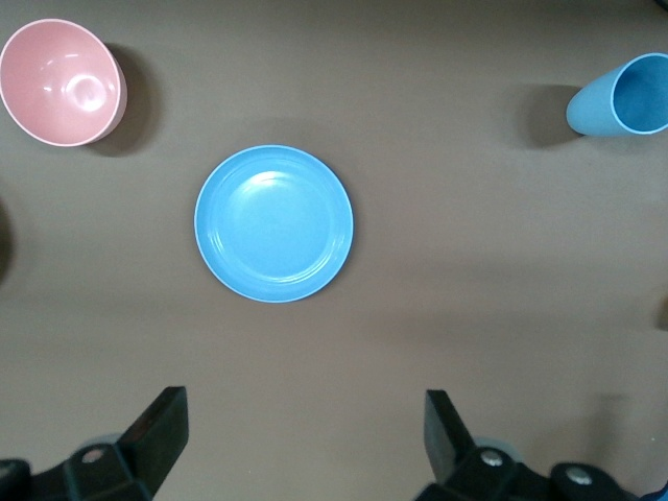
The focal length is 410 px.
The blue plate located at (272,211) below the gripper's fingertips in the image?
No.
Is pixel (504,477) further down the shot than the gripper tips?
Yes.
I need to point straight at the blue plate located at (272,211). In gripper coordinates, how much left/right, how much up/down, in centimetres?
Left by 6.8 centimetres; up by 7.0 centimetres.
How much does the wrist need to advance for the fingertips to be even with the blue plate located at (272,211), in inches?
14.5 inches.
